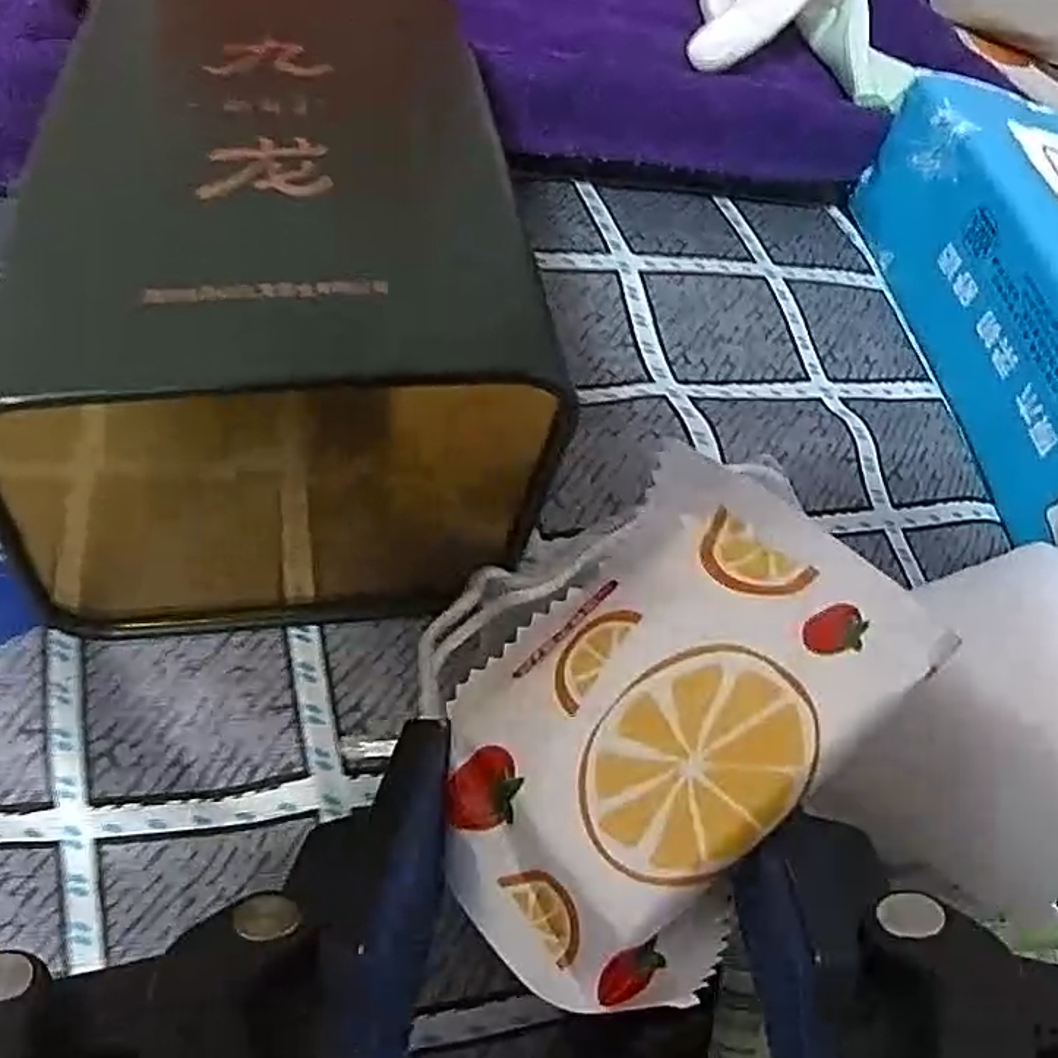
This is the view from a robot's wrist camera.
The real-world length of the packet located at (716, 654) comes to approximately 68 mm.
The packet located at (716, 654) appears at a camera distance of 106 mm.
